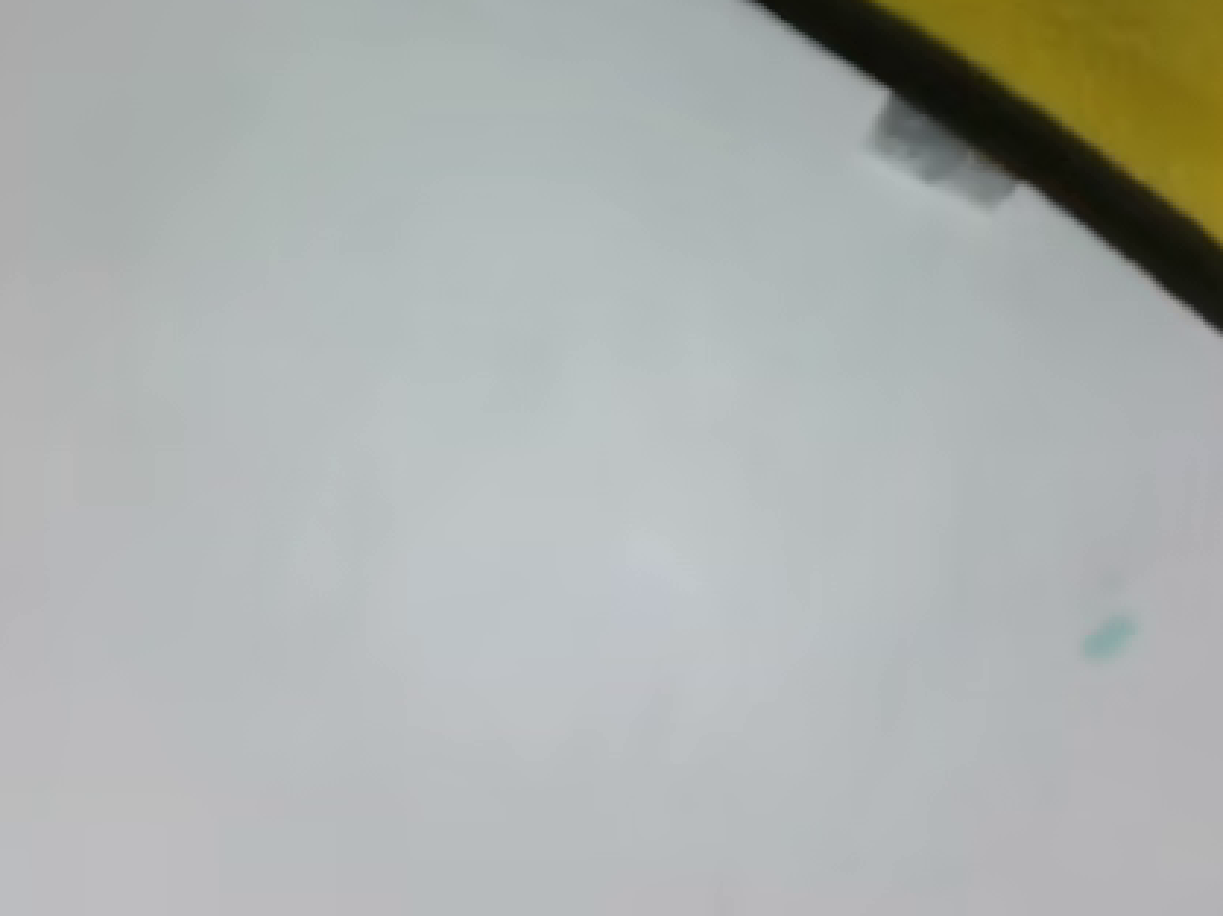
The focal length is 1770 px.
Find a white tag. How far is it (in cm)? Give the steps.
Location: (937, 150)
Opposite edges: (877, 118), (1001, 197)
Size in the image = √((1001 - 877)² + (197 - 118)²) = 147 px
Real size ≈ 2.5 cm
Depth = focal length · real size / size in the image = 1770 · 2.5 / 147 = 30.1 cm
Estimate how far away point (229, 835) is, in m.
0.361
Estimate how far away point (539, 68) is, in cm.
32.9
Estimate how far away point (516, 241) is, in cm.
33.3
